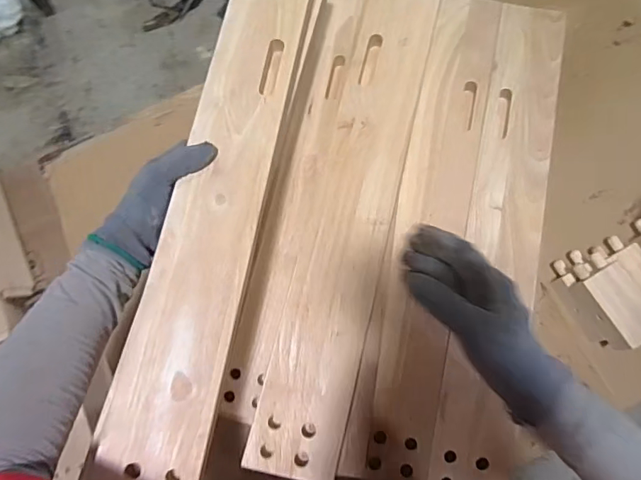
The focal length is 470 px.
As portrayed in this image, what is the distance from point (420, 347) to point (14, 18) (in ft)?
6.532

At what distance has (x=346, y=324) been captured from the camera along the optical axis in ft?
1.448

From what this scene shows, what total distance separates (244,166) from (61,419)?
24.8 cm

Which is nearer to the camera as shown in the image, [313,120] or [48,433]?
[48,433]

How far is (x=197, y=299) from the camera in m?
0.417

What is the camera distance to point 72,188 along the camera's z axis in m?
0.664

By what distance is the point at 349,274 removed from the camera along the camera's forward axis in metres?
0.453

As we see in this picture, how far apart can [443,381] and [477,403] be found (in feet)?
0.123

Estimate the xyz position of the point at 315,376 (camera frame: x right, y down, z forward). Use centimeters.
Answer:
(-0.3, 12.3, 43.3)

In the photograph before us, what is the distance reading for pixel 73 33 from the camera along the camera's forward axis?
1686 mm

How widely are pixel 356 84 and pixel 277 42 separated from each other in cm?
9.4

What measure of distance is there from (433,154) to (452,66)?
0.390 feet

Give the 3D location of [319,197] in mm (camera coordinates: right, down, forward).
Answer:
(0, -43, 479)

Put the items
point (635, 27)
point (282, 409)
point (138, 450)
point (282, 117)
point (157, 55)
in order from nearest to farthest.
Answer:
point (138, 450)
point (282, 409)
point (282, 117)
point (635, 27)
point (157, 55)

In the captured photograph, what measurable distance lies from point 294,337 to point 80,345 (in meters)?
0.173

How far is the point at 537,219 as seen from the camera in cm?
50.4

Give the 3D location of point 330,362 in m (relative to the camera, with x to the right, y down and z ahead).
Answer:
(0.010, 0.111, 0.434)

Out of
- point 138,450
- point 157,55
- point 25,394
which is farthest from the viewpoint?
point 157,55

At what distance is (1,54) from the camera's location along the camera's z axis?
5.483 feet

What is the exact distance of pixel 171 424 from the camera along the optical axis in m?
0.392

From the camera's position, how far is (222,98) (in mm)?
467

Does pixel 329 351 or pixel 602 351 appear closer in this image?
pixel 329 351
